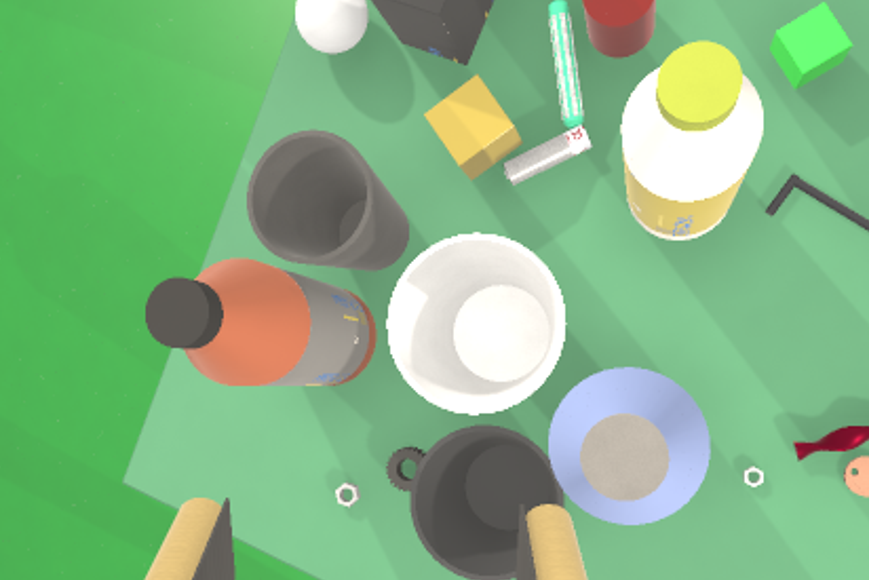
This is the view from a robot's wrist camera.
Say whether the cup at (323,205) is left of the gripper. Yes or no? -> yes
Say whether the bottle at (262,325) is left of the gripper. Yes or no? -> yes
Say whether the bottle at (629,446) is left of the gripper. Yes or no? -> no
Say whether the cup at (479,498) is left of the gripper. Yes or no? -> no
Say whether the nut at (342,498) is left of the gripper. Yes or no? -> yes
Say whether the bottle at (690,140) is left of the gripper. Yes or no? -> no
